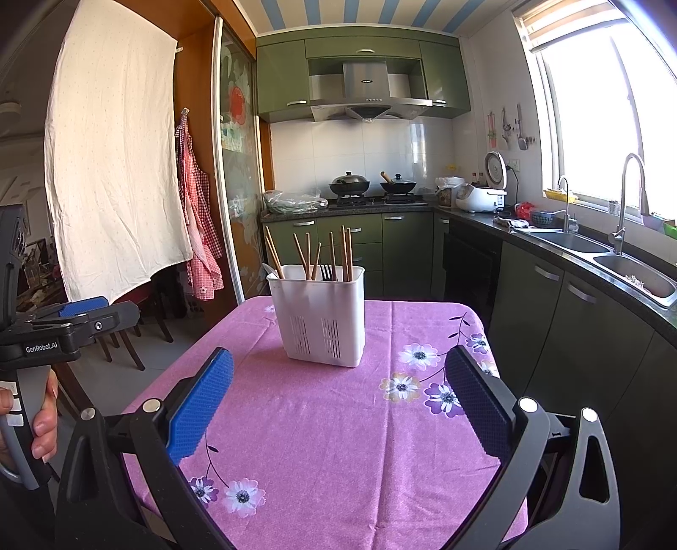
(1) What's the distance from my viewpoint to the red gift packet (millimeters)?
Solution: I can't see the red gift packet here.
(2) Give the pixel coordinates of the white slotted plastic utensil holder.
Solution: (317,315)
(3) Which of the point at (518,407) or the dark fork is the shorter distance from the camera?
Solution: The point at (518,407) is nearer the lens.
